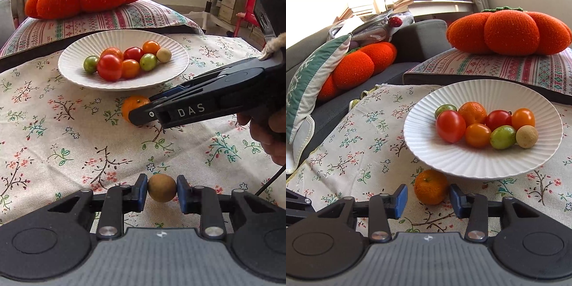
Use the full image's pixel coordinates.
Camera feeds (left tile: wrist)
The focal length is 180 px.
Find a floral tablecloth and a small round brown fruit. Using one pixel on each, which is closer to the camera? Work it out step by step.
Floral tablecloth: pixel (46, 141), depth: about 19.3 cm
Small round brown fruit: pixel (162, 188), depth: about 13.9 cm
Comparison: 13.9 < 19.3
Closer: small round brown fruit
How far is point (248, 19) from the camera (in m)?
1.069
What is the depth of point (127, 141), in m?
0.208
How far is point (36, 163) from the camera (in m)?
0.173
